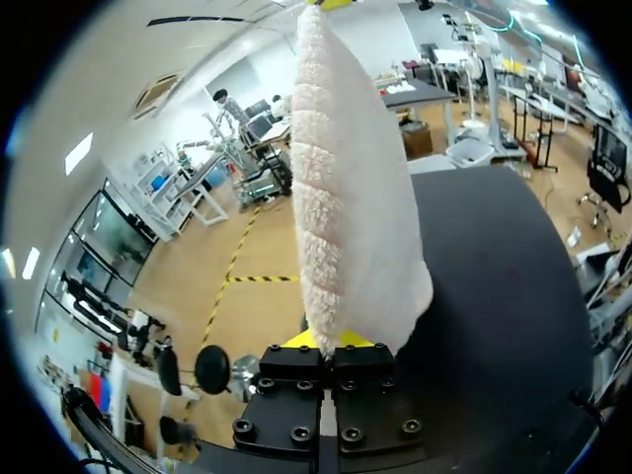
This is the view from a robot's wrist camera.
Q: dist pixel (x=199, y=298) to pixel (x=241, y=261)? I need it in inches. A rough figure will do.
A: 25 in.
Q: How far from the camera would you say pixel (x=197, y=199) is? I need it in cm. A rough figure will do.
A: 361 cm.
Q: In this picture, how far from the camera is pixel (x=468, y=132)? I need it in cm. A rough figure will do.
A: 172 cm.
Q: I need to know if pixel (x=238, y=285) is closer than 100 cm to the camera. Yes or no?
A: No.
